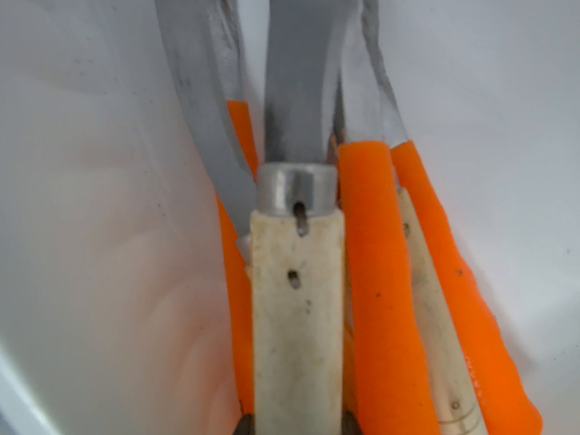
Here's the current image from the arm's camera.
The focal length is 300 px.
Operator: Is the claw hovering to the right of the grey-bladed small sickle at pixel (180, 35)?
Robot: Yes
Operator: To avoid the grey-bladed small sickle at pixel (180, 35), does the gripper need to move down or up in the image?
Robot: down
